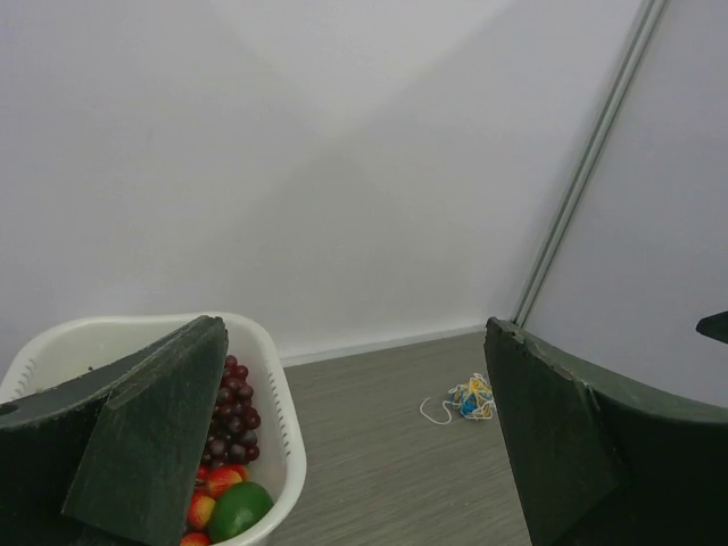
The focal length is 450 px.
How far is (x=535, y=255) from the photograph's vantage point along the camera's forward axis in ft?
3.299

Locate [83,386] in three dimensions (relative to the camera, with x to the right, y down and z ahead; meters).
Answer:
(-0.056, 0.022, 0.088)

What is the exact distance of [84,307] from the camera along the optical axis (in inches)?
23.88

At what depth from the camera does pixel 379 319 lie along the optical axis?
2.887 feet

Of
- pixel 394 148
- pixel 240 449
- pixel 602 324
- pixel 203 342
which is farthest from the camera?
pixel 602 324

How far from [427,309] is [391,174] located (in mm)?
325

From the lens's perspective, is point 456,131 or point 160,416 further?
point 456,131

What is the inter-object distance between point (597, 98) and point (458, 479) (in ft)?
2.406

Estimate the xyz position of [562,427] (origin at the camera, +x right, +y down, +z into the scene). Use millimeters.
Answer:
(42, 32, 94)

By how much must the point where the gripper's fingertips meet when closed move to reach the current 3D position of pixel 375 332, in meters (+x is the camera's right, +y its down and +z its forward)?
(0.025, 0.096, 0.746)

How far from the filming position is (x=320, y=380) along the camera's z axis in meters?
0.767

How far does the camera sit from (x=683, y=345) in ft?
2.551

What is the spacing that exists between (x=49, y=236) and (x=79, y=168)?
0.094 metres

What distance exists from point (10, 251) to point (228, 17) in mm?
382

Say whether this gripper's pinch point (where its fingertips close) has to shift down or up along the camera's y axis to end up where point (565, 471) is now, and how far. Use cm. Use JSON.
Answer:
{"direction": "down", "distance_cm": 2.3}

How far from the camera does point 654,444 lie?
65 mm

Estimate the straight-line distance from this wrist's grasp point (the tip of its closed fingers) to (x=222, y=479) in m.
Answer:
0.428

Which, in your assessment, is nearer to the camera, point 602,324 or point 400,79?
point 400,79

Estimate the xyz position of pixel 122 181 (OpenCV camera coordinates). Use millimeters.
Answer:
(-301, -117, 550)

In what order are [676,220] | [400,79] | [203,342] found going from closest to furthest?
[203,342] < [400,79] < [676,220]

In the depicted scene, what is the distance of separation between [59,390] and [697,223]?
915 mm

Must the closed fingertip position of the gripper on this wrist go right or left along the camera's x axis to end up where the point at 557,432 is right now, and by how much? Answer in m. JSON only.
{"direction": "right", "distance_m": 0.045}

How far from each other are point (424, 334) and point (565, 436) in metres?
0.866

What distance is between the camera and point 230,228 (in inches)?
25.38

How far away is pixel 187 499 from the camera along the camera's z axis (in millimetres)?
117

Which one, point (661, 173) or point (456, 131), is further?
point (661, 173)

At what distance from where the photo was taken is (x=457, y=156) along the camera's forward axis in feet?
2.509
